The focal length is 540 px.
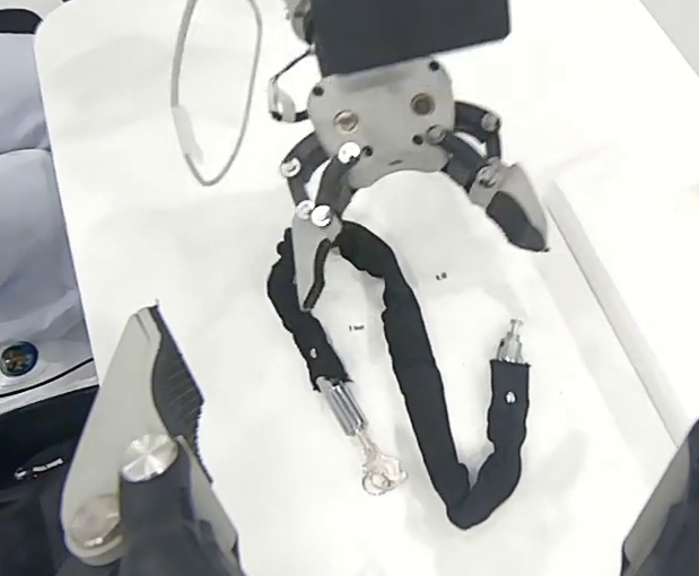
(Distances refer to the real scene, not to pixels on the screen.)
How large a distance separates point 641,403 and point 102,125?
554 millimetres

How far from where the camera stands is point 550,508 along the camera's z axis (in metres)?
0.377

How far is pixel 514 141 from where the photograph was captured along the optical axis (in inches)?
18.74

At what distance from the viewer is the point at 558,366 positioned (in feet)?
1.337

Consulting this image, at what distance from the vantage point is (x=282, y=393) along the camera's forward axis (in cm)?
44.8

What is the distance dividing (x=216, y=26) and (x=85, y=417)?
1.739ft

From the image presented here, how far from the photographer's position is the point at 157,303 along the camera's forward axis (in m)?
0.495

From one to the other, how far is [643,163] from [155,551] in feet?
1.473

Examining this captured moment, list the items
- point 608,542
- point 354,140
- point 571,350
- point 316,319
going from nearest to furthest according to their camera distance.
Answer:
point 354,140, point 608,542, point 571,350, point 316,319

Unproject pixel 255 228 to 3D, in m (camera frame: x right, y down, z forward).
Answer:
(-0.083, -0.052, 0.500)

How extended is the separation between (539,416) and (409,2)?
319 millimetres

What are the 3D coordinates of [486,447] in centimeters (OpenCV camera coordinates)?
(10.0, 12.2, 40.1)

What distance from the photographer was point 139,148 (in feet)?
1.811

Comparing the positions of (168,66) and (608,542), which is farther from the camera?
(168,66)

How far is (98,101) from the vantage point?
579 millimetres

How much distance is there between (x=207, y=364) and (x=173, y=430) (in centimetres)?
38.0

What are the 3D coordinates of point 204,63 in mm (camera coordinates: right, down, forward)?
(-146, -225, 571)

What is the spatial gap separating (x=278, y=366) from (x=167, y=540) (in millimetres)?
381

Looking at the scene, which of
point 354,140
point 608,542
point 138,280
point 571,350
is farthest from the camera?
point 138,280

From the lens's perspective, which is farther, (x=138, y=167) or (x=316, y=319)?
(x=138, y=167)

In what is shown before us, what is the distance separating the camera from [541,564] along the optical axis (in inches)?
14.44

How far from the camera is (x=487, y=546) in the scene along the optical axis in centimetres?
37.9
